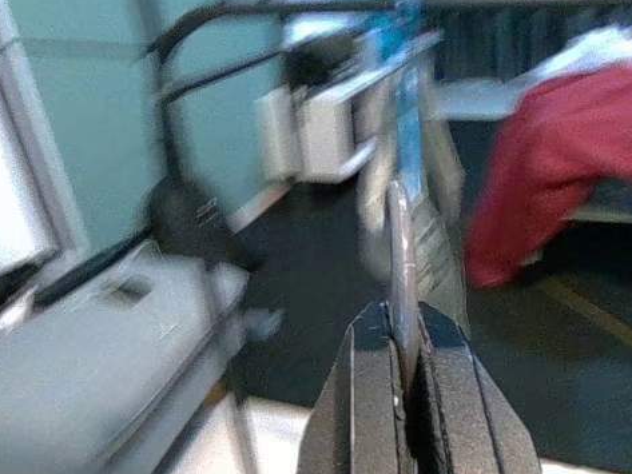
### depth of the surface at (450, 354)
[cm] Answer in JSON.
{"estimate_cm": 8.3}

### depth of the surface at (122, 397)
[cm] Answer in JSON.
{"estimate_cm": 85.9}

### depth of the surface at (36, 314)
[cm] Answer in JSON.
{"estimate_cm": 106.4}

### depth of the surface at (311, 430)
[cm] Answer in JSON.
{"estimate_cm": 7.3}

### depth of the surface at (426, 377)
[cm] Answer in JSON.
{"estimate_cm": 7.9}

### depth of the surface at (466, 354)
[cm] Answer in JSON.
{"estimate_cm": 8.4}

